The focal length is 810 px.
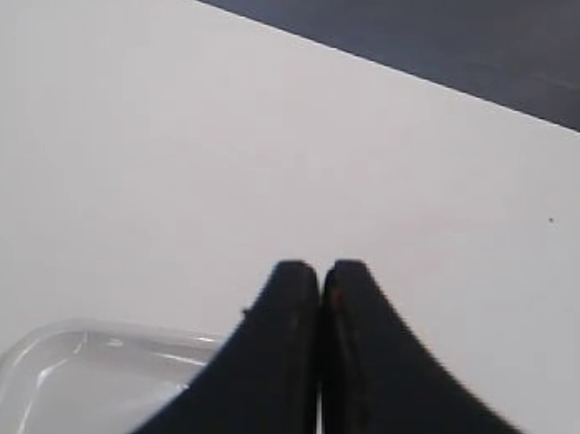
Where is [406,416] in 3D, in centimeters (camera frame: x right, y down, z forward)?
(1.1, 1.8, 7.6)

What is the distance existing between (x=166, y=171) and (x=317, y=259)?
99 mm

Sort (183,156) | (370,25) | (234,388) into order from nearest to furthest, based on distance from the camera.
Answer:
(234,388)
(183,156)
(370,25)

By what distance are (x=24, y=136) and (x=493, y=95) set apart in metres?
0.819

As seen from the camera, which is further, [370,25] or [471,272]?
[370,25]

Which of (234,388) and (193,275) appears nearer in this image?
(234,388)

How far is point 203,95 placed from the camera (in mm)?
506

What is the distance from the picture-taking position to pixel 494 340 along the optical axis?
419 millimetres

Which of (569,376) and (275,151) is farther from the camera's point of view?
(275,151)

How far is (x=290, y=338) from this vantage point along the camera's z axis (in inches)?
3.68

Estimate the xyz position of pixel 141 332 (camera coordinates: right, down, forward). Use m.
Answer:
(-0.068, 0.052, 0.384)

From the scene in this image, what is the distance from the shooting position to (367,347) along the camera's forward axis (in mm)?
91

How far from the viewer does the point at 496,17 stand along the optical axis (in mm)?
1067

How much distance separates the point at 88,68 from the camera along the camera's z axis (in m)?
0.508

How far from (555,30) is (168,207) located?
77.7 centimetres

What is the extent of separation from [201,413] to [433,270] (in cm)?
37.4

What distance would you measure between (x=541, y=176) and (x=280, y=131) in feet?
0.536

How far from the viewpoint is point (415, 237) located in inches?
17.92

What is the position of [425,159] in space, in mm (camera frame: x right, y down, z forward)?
(83, -35, 498)

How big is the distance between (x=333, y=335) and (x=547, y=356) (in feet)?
1.140

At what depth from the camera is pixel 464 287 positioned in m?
0.438

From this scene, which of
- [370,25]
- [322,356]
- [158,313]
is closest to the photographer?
[322,356]

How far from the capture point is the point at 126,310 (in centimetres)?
39.8
